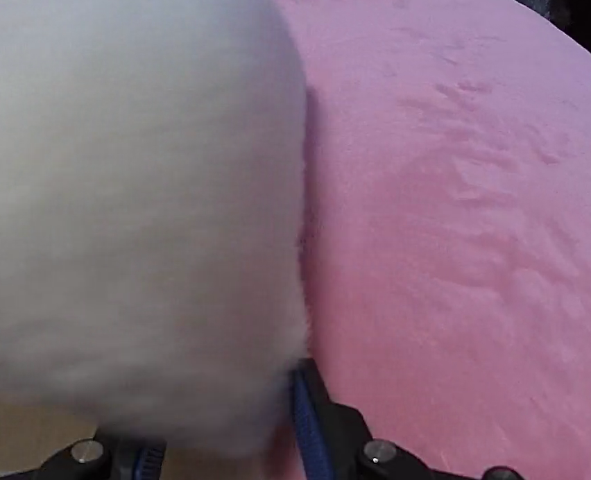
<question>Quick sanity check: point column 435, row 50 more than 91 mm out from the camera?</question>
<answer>Yes.</answer>
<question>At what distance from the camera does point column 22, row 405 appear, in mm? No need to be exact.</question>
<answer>121</answer>
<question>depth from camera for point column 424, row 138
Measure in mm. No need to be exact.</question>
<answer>174</answer>
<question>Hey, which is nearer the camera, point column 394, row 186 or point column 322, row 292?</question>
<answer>point column 322, row 292</answer>
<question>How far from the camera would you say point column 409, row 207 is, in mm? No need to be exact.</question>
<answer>154</answer>
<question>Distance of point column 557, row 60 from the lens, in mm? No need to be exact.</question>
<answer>205</answer>
